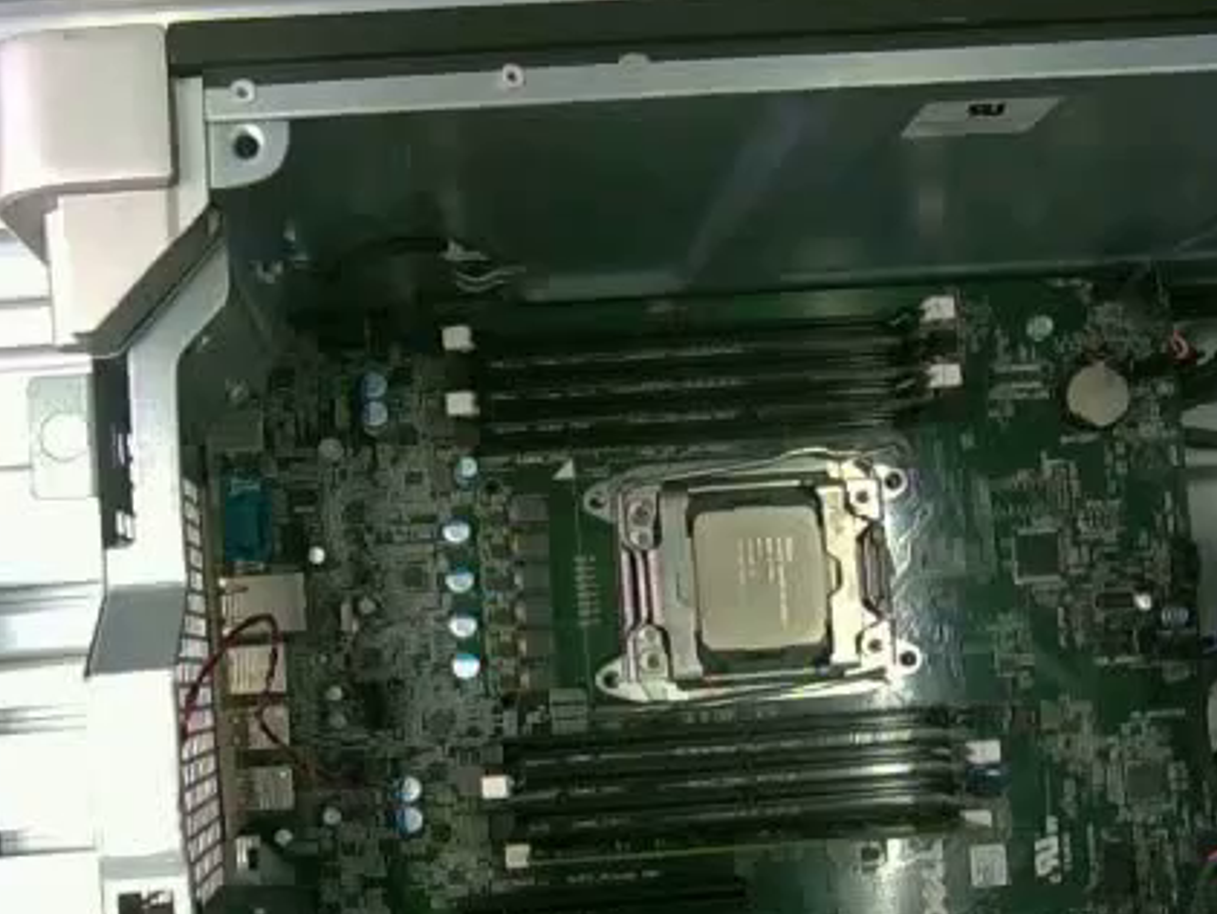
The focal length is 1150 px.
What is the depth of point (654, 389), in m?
0.361
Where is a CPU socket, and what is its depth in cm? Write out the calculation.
Location: (755, 571)
Endpoints: (619, 586), (890, 569)
Size in the image = √((890 - 619)² + (586 - 569)²) = 272 px
Real size ≈ 8.5 cm
Distance from the camera = focal length · real size / size in the image = 1150 · 8.5 / 272 = 35.9 cm
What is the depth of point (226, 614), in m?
0.327
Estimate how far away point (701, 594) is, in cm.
35.2
